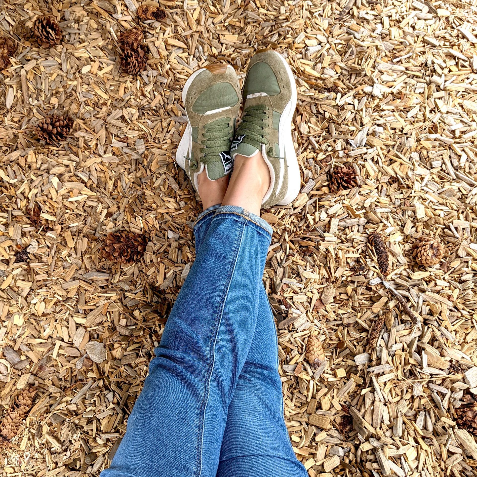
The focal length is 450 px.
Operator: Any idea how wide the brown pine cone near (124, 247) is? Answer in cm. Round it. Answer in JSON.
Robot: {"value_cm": 5}
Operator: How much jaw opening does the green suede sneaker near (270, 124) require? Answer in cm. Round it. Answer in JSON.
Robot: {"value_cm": 9}
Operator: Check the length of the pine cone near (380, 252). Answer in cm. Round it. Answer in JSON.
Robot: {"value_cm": 8}
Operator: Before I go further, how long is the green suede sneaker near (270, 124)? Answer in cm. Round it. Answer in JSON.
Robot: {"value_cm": 27}
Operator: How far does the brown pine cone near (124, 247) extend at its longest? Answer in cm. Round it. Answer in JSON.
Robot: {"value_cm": 8}
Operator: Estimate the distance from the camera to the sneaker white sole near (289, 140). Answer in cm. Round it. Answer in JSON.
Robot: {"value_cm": 78}
